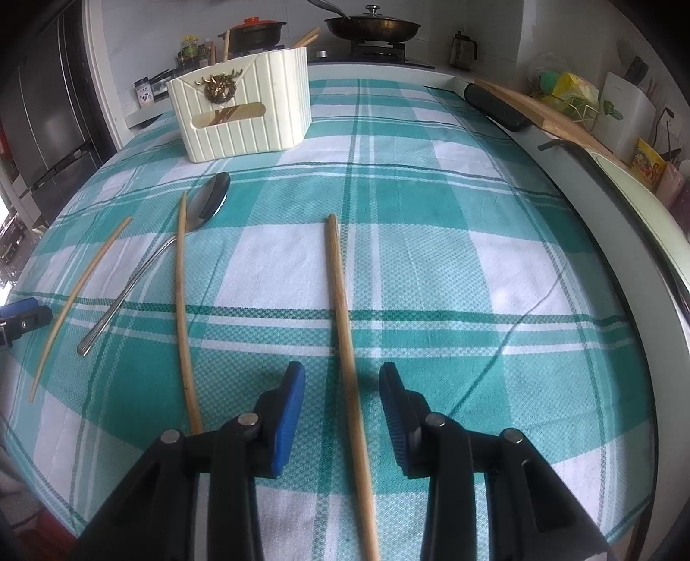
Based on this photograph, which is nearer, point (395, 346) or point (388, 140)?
point (395, 346)

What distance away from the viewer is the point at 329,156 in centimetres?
25.9

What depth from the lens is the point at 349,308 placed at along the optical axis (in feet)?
0.505

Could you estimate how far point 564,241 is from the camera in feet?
0.612

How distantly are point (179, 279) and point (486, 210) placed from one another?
260 millimetres

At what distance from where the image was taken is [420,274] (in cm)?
16.5

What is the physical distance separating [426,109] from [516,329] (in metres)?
0.438

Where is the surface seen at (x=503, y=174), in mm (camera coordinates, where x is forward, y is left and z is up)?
(247, -193, 147)

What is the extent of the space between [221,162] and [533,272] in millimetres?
347

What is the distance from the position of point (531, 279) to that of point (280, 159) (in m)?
0.271

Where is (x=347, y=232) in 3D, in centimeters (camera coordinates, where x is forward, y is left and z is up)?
(18.9, -0.5, 4.8)

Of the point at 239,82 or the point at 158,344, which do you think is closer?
the point at 158,344

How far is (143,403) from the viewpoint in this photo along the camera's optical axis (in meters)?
0.117

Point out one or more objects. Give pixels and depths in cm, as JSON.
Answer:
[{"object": "long wooden chopstick", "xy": [345, 328], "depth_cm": 14.5}, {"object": "desk", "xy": [431, 267], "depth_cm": 16.8}]

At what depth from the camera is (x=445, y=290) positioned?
0.518 feet

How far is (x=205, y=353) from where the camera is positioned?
0.138 m

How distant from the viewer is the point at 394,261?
0.565ft

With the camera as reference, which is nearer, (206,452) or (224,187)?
(206,452)
